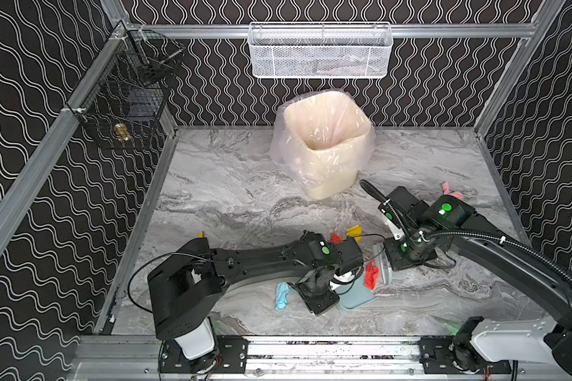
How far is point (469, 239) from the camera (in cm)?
49.9
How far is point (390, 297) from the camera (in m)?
0.85
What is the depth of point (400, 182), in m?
1.07
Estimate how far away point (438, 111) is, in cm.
121.6
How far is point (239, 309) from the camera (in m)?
0.83
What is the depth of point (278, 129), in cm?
91.0
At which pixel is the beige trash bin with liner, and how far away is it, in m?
(323, 140), 0.998 m
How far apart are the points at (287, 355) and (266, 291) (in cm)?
16.1
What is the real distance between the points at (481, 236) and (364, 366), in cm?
45.8
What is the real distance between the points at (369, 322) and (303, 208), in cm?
36.9
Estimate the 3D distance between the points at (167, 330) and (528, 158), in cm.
104.6
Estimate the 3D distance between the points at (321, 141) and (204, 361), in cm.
63.4
